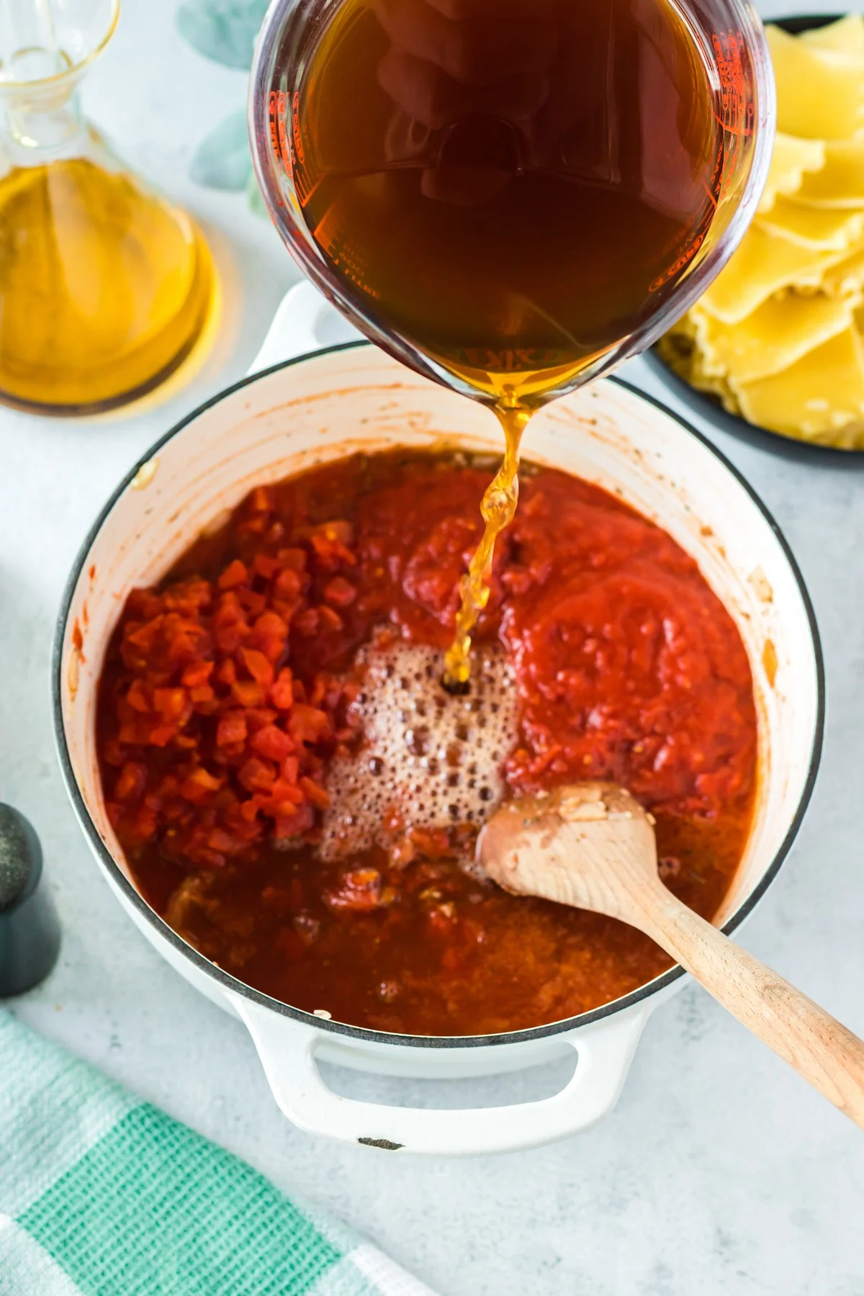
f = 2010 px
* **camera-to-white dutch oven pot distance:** 79.8 cm.
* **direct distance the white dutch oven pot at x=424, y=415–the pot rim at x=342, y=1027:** 26.9 cm.
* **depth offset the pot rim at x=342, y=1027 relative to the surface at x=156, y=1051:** -10.4 cm.
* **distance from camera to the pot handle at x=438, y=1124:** 64.7 cm.
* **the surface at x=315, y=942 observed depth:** 72.4 cm.
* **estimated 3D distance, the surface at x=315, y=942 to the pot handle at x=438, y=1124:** 10.0 cm.
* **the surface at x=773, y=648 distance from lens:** 75.3 cm.
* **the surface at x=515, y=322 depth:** 60.8 cm.
